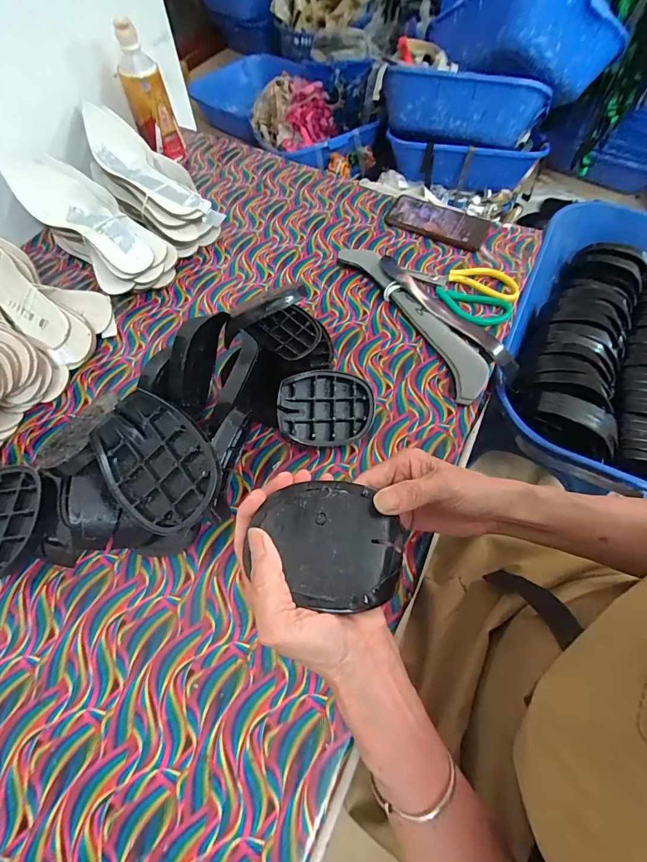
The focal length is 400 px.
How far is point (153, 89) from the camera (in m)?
0.650
